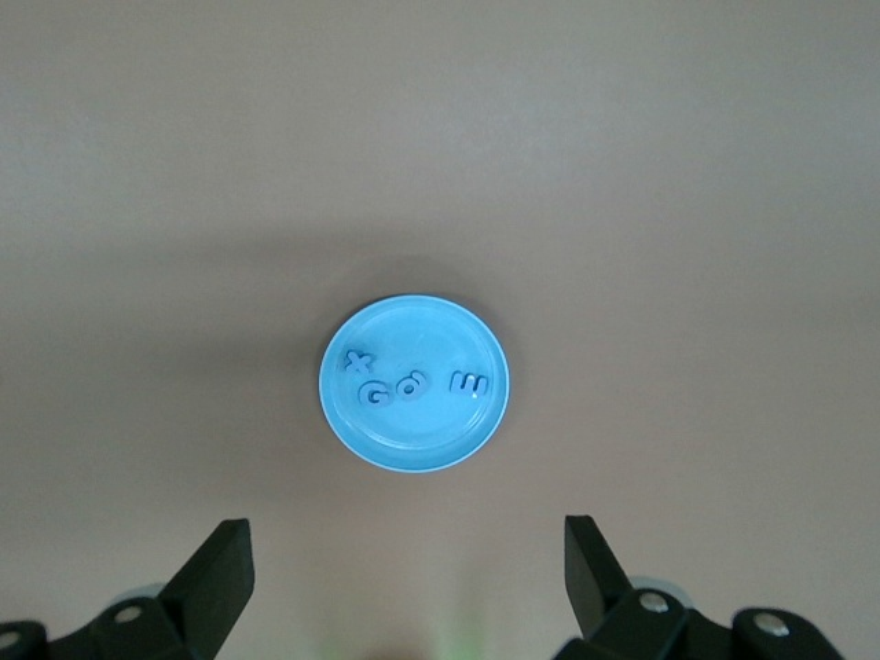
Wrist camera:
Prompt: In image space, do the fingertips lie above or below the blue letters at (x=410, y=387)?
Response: below

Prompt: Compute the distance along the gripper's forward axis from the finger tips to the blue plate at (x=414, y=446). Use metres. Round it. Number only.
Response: 0.41

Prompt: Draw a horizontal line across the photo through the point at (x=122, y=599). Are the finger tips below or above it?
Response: above

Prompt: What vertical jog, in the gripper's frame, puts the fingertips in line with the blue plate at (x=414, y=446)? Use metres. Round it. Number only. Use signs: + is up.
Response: -0.11

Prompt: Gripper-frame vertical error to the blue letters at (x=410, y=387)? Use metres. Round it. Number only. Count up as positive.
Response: -0.05

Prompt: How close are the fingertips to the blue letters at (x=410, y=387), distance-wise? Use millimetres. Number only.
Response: 409

